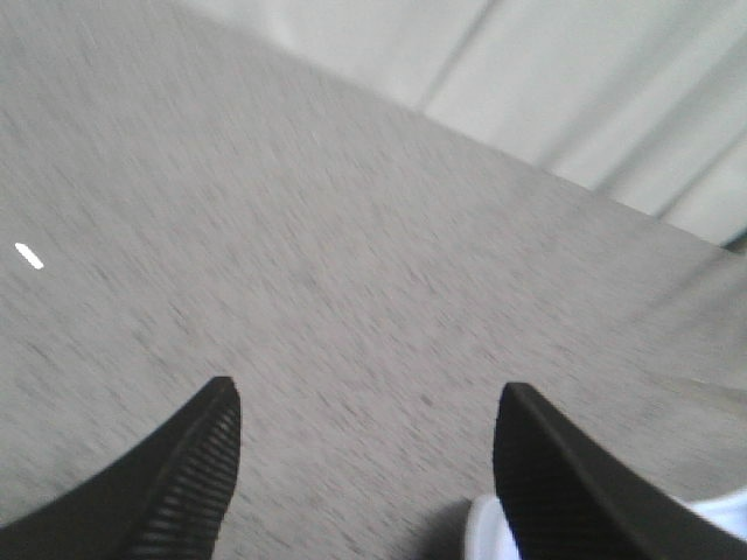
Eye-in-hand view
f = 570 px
[request] What planar move lines the claw up with the slipper near (x=487, y=531), no forward motion? A rough figure will do. Tell me briefly.
[reply] Shift it 2 inches to the right and 4 inches down.
[request] What's the forward offset of the slipper near (x=487, y=531) from the fingertips along the tool axis? A rough figure will do. Tell me briefly.
[reply] Looks like 3 inches.
